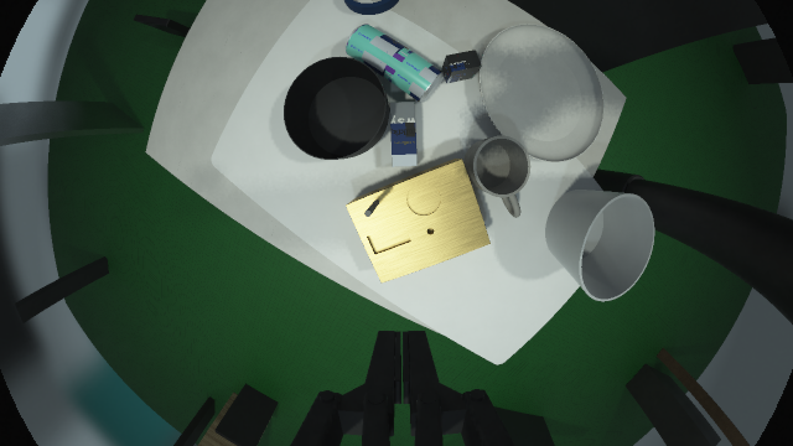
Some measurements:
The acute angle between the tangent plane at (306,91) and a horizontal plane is 87°.
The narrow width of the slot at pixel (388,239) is 2.7 cm.
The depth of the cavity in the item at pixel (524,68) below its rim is 2.3 cm.
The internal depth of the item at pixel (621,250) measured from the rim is 11.5 cm.
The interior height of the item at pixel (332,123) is 7.2 cm.
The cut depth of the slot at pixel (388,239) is 0.7 cm.
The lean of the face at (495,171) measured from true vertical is 90°.
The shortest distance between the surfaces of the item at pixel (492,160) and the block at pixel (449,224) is 0.5 cm.
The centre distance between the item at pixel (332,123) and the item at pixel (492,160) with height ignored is 21.6 cm.
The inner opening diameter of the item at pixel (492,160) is 6.9 cm.
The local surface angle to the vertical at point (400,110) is 90°.
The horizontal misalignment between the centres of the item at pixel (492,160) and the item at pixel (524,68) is 15.0 cm.
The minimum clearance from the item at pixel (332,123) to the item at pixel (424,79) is 0.9 cm.
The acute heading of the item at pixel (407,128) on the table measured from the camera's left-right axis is 88°.
